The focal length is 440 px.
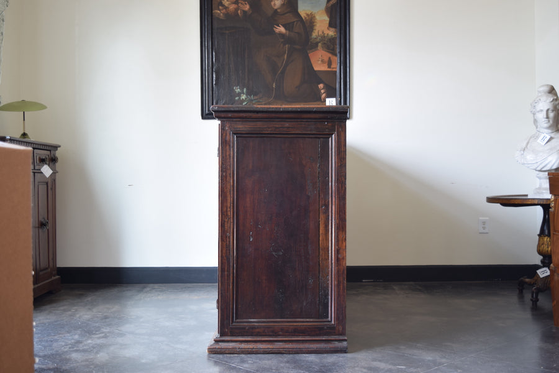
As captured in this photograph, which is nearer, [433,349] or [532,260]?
[433,349]

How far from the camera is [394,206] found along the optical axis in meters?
3.46

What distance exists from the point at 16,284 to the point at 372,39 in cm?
326

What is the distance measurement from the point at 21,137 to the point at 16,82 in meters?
0.60

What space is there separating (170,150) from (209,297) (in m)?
1.19

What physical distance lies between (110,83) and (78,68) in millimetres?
271

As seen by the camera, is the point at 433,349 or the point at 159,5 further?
the point at 159,5

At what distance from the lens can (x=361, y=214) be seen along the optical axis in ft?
11.4

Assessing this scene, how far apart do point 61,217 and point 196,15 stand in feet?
6.13

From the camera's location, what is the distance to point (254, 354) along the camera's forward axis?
6.19 ft

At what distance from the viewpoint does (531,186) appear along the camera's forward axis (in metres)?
3.46

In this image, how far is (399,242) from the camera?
3449 mm

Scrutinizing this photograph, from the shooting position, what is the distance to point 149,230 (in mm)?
3402

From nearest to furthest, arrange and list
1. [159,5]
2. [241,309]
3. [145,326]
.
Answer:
[241,309], [145,326], [159,5]

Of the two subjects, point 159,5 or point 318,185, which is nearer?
point 318,185

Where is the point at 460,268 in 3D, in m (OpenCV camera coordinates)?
(1.41, 0.64, 3.43)

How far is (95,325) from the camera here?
7.54 feet

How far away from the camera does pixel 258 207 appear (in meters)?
1.93

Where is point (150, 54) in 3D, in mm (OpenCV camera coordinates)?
(-998, -1022, 3412)

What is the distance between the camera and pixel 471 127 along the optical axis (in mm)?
3445

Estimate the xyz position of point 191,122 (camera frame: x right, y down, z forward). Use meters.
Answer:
(-0.68, -0.50, 3.41)

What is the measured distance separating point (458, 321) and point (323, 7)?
2415 millimetres

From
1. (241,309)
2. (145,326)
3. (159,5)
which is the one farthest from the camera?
(159,5)
